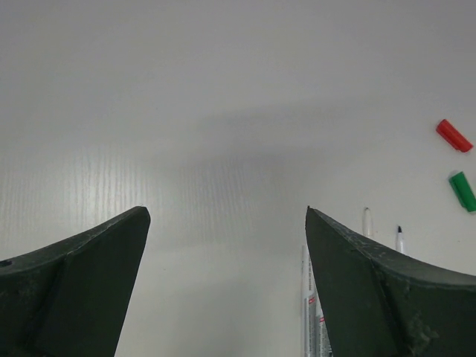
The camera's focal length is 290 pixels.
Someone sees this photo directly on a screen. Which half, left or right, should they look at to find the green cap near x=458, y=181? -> right
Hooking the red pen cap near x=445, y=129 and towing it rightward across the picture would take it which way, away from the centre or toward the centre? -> away from the centre
